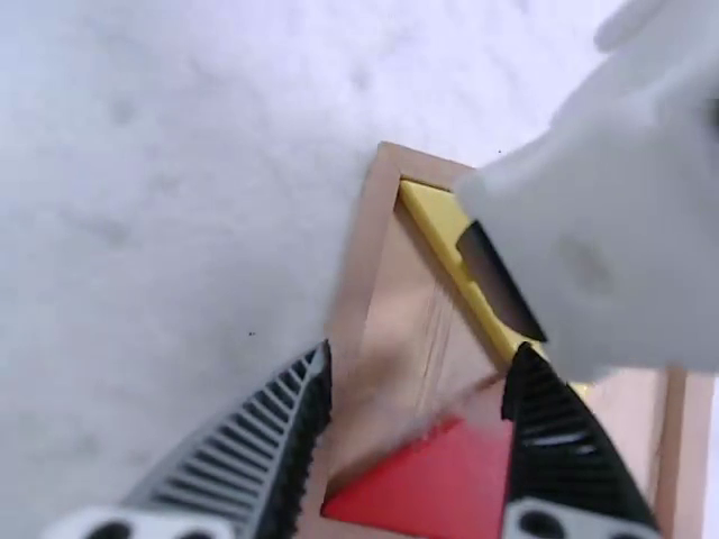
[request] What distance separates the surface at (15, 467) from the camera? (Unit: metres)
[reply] 0.134 metres
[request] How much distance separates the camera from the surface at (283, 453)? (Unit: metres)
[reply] 0.093 metres
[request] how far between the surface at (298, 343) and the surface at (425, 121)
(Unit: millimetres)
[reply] 86 millimetres
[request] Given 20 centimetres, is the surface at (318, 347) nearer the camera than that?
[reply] yes
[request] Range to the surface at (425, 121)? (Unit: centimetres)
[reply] 17.3 centimetres
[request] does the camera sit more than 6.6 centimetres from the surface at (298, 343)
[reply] yes
